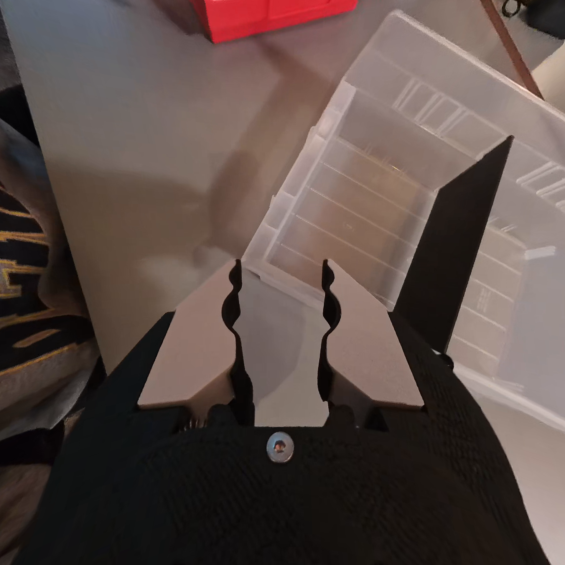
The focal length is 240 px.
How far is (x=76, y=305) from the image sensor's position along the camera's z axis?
0.740 ft

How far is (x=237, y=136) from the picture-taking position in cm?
24.6

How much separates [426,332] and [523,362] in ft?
0.501

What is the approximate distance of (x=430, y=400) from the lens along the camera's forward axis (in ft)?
0.206

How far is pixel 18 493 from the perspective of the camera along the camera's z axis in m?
0.190

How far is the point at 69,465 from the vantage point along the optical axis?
5.1 cm

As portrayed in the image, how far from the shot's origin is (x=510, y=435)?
24.0 centimetres

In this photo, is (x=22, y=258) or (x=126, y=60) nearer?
(x=22, y=258)

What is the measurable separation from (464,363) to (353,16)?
0.431 meters

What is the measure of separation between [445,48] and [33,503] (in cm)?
48.3

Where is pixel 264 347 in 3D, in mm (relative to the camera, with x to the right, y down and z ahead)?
(-16, 59, 216)

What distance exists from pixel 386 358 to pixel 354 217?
0.206m

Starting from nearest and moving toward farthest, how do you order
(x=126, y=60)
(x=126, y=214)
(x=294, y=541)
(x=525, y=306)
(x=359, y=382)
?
(x=294, y=541)
(x=359, y=382)
(x=126, y=214)
(x=126, y=60)
(x=525, y=306)

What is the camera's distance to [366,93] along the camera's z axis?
21.9 cm

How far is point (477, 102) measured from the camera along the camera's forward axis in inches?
7.67

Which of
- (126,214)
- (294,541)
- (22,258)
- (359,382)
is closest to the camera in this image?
(294,541)

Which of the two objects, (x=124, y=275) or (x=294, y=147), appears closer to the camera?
(x=124, y=275)

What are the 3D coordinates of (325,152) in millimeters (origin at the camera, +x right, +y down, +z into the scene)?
(46, -140, 256)

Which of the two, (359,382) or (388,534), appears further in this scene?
(359,382)

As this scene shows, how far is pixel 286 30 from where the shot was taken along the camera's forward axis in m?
0.277

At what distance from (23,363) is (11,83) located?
1.362m

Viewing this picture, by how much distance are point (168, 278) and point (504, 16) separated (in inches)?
23.03

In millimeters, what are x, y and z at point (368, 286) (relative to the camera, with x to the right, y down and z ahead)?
(87, 5, 241)
